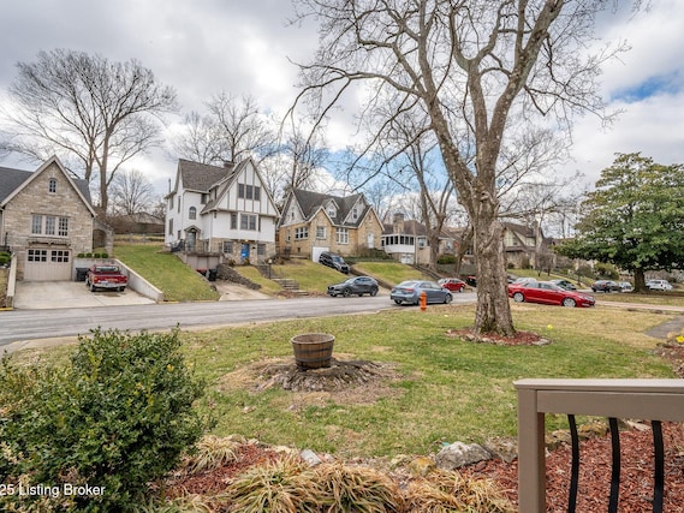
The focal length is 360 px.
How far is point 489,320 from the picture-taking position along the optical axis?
32.0 ft

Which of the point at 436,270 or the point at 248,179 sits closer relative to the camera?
the point at 248,179

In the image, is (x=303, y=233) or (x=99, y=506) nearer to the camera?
(x=99, y=506)

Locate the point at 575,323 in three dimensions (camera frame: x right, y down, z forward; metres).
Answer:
(8.65, 2.50, 13.14)

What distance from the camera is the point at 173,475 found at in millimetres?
3109

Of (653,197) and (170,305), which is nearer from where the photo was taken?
(170,305)

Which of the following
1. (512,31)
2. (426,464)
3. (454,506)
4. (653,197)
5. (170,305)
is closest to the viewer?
(454,506)

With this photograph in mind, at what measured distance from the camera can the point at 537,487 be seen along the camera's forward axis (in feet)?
5.76

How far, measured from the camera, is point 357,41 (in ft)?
34.6

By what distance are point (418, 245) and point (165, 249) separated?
33095mm

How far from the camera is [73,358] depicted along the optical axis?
302cm

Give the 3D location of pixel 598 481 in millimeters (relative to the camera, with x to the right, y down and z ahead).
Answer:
(2127, 1866, 2936)

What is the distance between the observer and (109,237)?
2985 centimetres

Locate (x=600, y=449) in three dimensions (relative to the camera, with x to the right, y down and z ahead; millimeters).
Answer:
(2592, 1940, 3545)

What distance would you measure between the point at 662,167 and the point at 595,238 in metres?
6.96

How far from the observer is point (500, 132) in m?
9.73

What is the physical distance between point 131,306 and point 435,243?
29.2m

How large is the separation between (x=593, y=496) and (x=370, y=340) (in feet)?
22.7

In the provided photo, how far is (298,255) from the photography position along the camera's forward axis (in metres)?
41.7

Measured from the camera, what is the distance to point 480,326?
9822 millimetres

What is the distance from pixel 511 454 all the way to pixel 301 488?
6.86 feet

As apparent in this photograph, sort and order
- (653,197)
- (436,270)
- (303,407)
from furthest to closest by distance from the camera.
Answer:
(436,270) → (653,197) → (303,407)

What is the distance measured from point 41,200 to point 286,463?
107 feet
